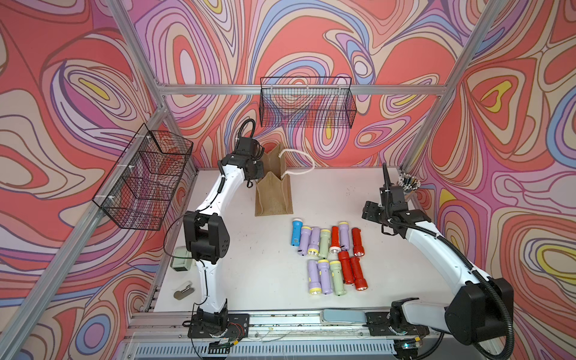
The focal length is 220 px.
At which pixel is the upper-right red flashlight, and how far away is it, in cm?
(359, 251), 89.1 cm
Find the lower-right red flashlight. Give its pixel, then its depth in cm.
(361, 283), 81.7 cm
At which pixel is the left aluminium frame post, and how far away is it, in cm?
(123, 19), 70.9 cm
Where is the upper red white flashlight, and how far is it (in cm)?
(335, 248), 89.7 cm
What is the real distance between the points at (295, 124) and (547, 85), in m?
0.817
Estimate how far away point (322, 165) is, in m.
1.258
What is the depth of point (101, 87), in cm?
65.7
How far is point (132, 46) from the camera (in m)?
0.762
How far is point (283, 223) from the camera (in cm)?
101.9
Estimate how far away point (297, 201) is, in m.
1.081
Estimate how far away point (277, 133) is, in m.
1.102
